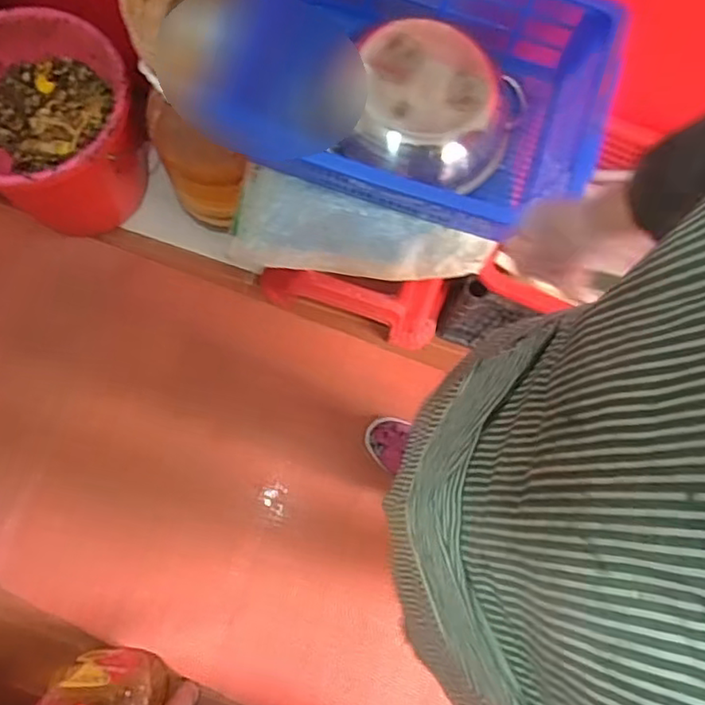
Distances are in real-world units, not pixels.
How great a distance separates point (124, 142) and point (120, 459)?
2.131 ft

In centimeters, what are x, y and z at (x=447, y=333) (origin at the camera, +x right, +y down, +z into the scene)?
(20.7, -4.3, 142.5)

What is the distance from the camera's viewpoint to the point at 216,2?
1.009 meters

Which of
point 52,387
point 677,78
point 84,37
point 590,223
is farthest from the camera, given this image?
point 52,387

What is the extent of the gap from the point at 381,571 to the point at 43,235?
106.5 cm

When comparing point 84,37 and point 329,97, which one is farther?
point 84,37

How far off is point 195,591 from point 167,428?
332 millimetres

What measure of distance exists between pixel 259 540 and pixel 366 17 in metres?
0.996

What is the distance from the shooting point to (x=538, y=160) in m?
0.992

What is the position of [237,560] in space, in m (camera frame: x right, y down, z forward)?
(-0.237, 0.422, 1.305)

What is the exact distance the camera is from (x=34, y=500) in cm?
131.9

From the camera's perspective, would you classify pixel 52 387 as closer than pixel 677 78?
No

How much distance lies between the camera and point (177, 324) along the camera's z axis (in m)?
1.395

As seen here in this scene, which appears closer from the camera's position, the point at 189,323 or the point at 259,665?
the point at 259,665

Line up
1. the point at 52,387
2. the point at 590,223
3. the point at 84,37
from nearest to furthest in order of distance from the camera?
1. the point at 590,223
2. the point at 84,37
3. the point at 52,387

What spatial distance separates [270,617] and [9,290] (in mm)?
927

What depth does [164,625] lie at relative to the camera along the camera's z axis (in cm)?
125.5

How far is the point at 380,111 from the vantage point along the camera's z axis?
2.723 ft

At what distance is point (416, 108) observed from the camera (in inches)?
33.31

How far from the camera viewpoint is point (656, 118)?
97.7cm

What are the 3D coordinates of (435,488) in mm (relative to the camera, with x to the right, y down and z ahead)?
(61, 101, 485)

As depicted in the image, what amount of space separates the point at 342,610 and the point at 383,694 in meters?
0.167

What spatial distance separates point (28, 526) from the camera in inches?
51.25
